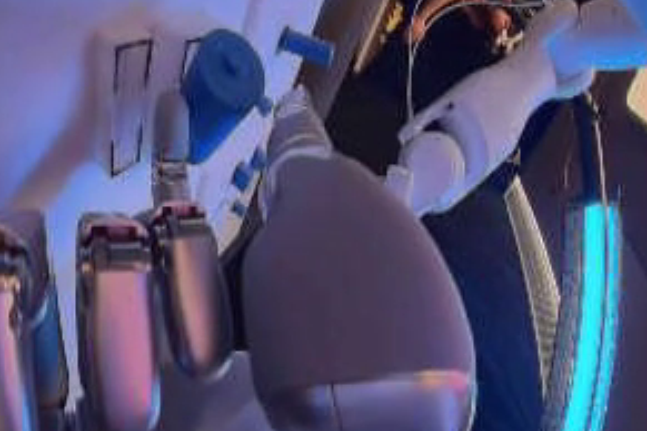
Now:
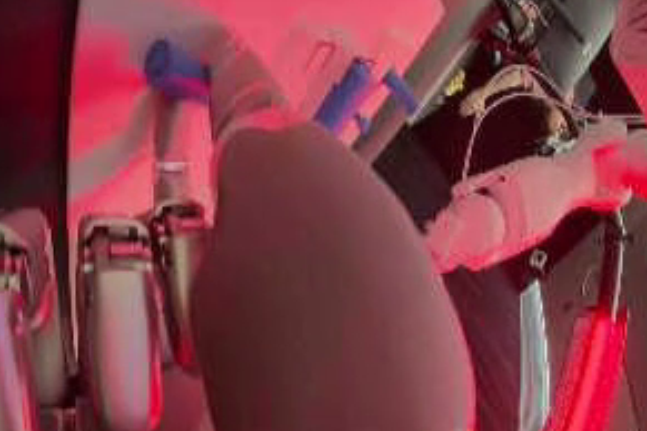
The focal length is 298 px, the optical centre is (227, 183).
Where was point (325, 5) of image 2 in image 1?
[117, 1]
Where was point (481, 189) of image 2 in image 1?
[430, 125]
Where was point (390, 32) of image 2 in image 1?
out of view
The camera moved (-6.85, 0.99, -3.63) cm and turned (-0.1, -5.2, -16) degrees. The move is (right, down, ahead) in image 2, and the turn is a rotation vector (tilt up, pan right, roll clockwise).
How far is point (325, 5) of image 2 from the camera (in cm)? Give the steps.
In image 1: (117, 1)
Lens distortion: too large to triangulate
Depth ≈ 14.4 cm
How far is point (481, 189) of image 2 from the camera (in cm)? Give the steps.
In image 1: (430, 125)
Lens distortion: too large to triangulate
Depth ≈ 36.3 cm
